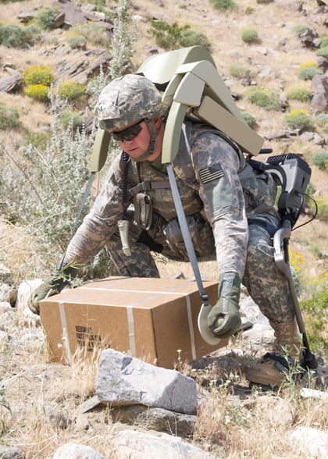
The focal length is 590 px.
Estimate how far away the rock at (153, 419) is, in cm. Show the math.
Endpoints: (110, 410), (194, 427)
Real span ≈ 34.3 cm
Span in the image = √((194 − 110)² + (427 − 410)²) = 86 px
Depth = focal length × real span ÷ span in the image = 590 × 34.3 ÷ 86 = 235.3 cm
